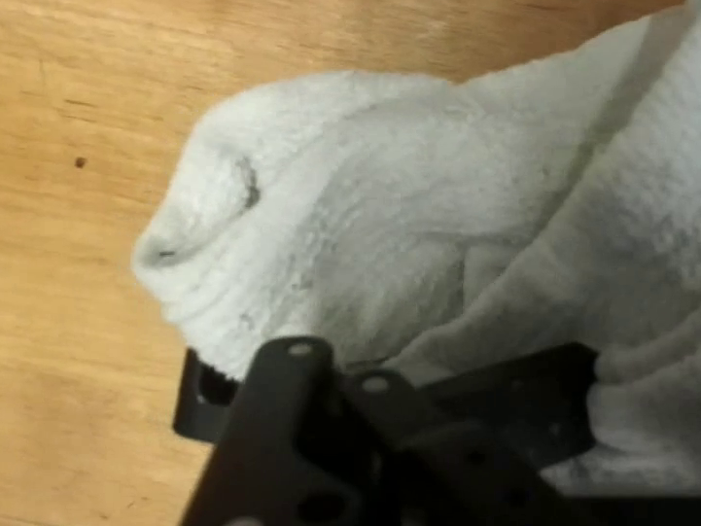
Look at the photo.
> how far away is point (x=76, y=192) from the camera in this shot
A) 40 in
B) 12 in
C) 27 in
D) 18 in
B
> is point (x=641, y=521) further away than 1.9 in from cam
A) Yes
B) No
A
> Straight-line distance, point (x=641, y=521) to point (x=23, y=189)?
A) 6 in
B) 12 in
B
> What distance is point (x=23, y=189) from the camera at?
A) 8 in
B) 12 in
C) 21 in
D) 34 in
B
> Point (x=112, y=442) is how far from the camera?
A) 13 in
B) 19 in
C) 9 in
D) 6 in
A
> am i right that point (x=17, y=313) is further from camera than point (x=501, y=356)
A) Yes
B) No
A
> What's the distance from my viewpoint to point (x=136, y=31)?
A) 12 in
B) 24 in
A
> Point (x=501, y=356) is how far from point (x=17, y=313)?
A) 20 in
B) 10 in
B
